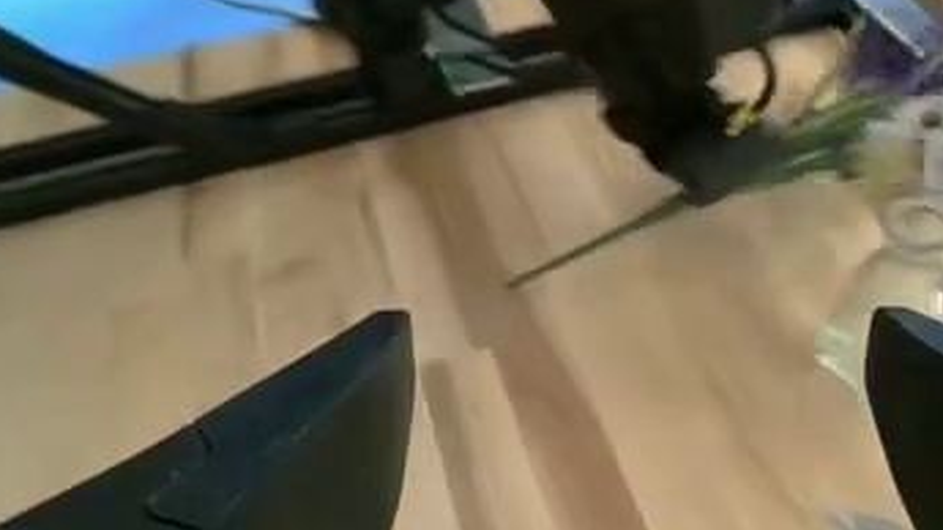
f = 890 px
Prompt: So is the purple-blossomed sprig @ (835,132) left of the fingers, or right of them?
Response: right

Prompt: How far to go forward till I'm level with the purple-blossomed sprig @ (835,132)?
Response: 34.6 centimetres

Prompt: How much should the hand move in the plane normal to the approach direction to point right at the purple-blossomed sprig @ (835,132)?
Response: 12.5 centimetres right; 7.5 centimetres down

